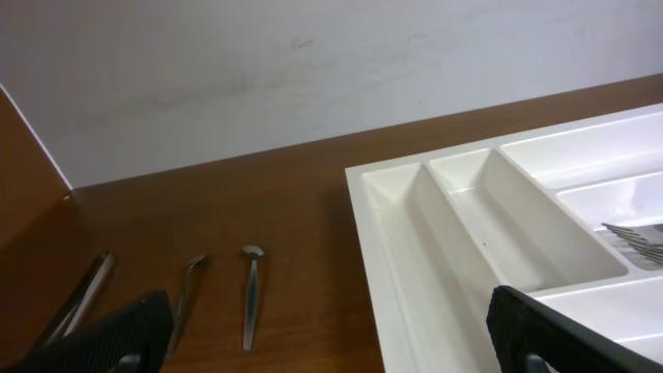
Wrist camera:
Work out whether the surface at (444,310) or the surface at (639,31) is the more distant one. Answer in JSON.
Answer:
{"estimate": "surface at (639,31)"}
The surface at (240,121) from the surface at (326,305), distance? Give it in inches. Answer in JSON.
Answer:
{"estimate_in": 15.9}
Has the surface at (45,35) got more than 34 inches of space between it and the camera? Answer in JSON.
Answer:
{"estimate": false}
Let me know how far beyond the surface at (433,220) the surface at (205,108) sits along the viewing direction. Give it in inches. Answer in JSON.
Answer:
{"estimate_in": 8.6}
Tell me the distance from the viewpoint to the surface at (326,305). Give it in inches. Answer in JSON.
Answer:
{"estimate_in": 12.1}
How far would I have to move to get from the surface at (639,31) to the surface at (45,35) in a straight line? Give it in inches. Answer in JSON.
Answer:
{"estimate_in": 37.8}
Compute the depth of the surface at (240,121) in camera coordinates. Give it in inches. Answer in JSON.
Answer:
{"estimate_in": 23.8}
